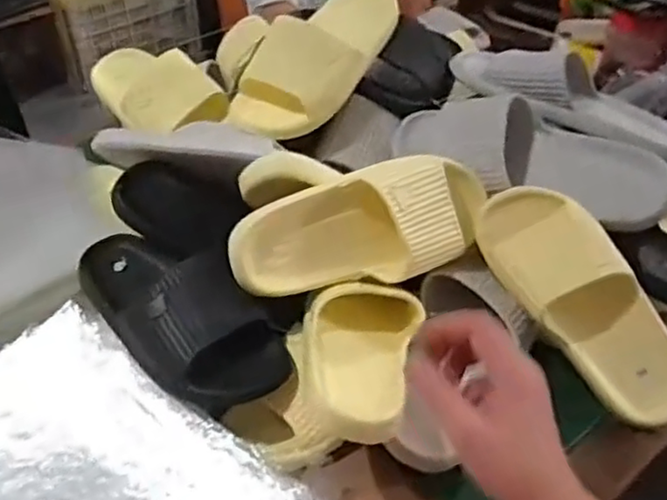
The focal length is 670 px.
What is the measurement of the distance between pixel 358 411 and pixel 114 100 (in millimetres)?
534

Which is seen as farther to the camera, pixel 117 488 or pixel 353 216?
pixel 353 216

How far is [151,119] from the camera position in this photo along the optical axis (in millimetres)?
828

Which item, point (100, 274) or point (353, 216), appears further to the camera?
point (100, 274)

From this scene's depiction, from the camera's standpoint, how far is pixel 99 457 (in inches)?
21.97

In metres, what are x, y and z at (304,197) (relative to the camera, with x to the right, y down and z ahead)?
(-0.027, -0.049, 0.624)

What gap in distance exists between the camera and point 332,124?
0.799 metres

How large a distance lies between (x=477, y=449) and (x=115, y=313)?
412mm

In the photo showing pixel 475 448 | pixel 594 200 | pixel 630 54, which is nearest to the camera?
pixel 475 448

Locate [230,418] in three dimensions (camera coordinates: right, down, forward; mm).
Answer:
(-96, 157, 623)

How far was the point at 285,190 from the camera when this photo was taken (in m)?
0.649

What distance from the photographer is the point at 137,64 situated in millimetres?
836

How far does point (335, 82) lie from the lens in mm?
766

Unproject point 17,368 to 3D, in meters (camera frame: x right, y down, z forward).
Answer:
(-0.301, 0.112, 0.629)

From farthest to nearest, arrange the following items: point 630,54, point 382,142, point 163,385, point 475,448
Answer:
point 630,54
point 382,142
point 163,385
point 475,448

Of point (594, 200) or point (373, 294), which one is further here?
point (594, 200)

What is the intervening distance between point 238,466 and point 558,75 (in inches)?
21.89

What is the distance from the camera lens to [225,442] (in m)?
0.571

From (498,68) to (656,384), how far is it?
402 millimetres

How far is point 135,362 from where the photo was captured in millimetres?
625

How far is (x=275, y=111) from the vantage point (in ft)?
2.422

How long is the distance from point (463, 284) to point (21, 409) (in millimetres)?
427

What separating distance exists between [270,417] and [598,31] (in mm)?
1132
